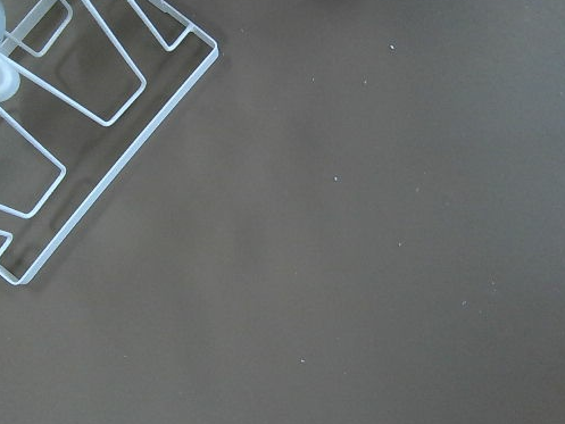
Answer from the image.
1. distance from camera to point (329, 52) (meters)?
0.404 meters
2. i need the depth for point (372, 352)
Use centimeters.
37.8 centimeters
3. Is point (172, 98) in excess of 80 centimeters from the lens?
No
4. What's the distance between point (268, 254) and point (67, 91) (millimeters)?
196 millimeters
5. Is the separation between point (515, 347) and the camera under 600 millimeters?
Yes
